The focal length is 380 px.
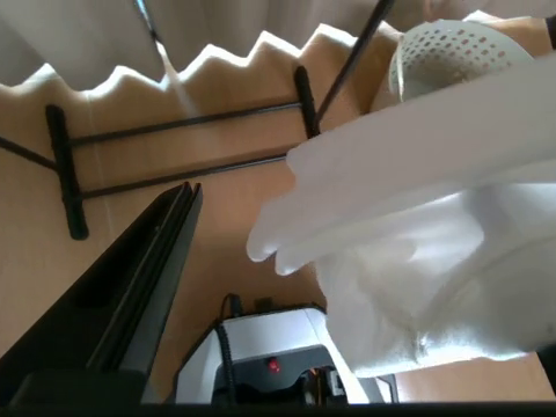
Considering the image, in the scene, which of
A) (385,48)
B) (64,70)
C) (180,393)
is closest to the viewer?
(180,393)

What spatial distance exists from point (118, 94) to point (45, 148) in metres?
0.263

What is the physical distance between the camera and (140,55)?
106.3 centimetres

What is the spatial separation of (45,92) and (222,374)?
97.2 cm

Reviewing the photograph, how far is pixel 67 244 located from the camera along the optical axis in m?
1.133

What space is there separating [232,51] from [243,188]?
0.431 metres

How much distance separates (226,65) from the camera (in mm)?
1243

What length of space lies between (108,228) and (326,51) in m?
0.897

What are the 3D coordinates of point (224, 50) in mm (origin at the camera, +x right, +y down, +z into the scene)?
(-172, -515, 1246)

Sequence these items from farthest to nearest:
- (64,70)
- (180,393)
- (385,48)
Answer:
(385,48)
(64,70)
(180,393)

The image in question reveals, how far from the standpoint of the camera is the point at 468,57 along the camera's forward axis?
42.95 inches

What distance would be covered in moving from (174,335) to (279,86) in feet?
2.757

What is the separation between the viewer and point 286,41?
3.918 ft

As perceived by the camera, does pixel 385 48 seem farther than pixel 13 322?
Yes

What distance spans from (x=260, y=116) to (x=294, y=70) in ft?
0.663

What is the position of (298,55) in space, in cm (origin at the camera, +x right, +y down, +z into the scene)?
(7.0, -51.7, 126.6)

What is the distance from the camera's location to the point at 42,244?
112.6 centimetres

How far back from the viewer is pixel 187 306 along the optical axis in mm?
1142

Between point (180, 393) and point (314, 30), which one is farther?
point (314, 30)

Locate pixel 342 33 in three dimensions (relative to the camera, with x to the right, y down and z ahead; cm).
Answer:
(21.9, -59.4, 125.7)

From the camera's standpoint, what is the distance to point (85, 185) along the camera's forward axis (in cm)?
116.1

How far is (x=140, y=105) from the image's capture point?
1.206m

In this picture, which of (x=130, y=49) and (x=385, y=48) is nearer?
(x=130, y=49)
